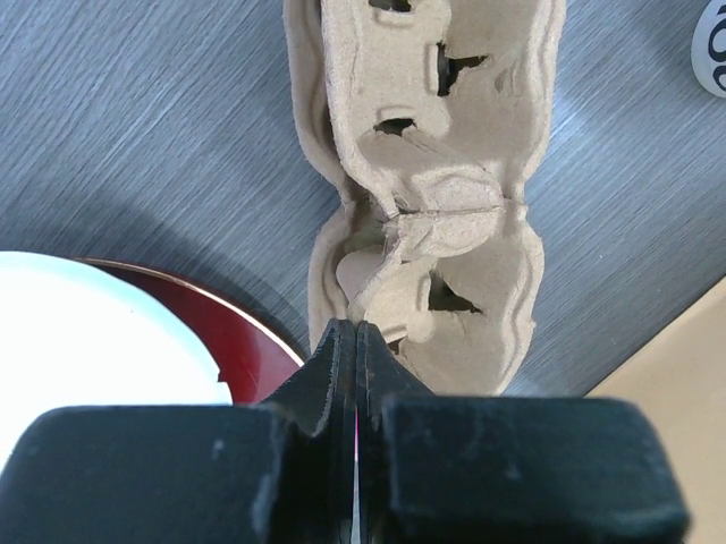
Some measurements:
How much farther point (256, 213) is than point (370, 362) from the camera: 5.9 in.
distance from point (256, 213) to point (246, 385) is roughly 4.3 in
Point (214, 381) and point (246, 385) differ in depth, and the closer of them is point (214, 381).
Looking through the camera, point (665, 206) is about 10.5 in away.
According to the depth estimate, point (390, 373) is 3.8 in from the camera.
